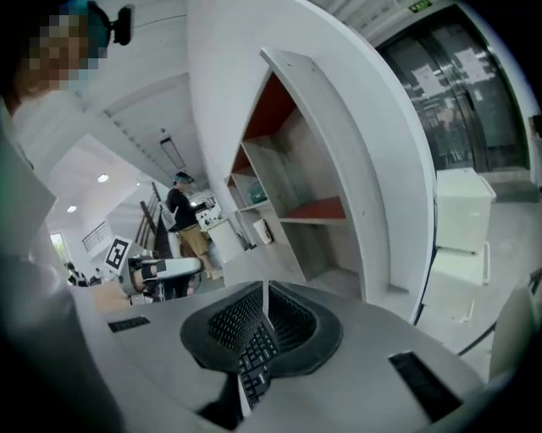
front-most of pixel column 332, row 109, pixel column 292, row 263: Pixel column 332, row 109.
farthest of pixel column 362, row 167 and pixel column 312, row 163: Pixel column 312, row 163.
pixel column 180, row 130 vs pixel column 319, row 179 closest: Pixel column 319, row 179.
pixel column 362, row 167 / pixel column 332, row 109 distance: 10.5cm.
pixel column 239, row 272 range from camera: 78.4cm.
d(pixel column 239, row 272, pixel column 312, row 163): 75.1cm.
